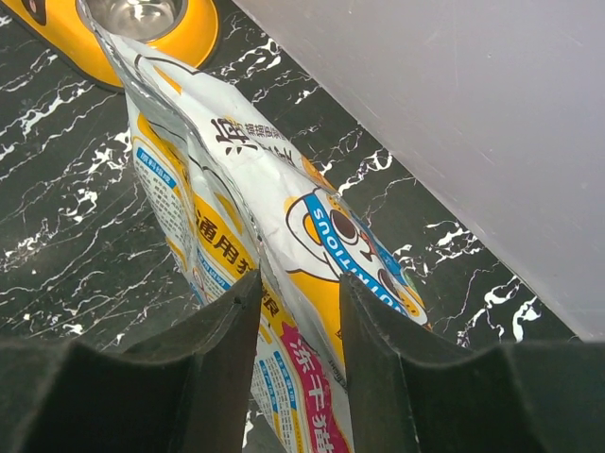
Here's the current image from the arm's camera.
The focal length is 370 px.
In the real scene, the spot at pixel (228, 301) and the spot at pixel (403, 243) are separated by 37.3 cm, point to point.
The estimated depth of the spot at pixel (228, 301) from the camera is 10.6 cm.
The camera depth at the spot at pixel (253, 377) is 25.8 cm.
The spot at pixel (495, 243) is at a depth of 44.5 cm.
